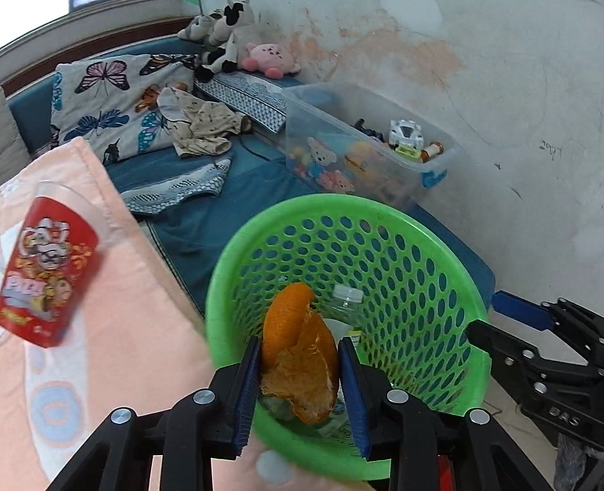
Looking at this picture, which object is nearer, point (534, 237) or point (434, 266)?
point (434, 266)

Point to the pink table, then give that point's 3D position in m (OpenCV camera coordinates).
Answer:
(126, 329), at (-0.133, 0.060, 0.174)

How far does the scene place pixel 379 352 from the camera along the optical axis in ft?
1.29

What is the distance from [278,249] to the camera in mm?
290

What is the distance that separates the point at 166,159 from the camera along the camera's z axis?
0.81 meters

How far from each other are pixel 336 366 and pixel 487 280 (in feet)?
2.60

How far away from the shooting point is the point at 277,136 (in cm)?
86.0

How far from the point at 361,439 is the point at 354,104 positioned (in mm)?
954

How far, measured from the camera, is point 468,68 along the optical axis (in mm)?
534

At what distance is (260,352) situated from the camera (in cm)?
10.4

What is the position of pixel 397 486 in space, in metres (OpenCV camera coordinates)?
(0.020, 0.048, 0.039)

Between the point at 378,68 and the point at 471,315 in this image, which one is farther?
the point at 378,68

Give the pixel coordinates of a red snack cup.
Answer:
(44, 284)

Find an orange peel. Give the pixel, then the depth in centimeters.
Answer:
[300,356], 10.1 centimeters

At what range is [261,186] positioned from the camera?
0.76m

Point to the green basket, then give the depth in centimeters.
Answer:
(390, 220), 30.7 centimeters

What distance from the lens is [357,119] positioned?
2.824 feet

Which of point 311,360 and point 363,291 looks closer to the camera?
point 311,360

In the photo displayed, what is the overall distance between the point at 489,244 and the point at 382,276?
0.59 meters

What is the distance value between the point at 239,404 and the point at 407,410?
48 millimetres

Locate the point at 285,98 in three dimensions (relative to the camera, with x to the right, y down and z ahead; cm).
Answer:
(-4.0, -37.9, 64.7)
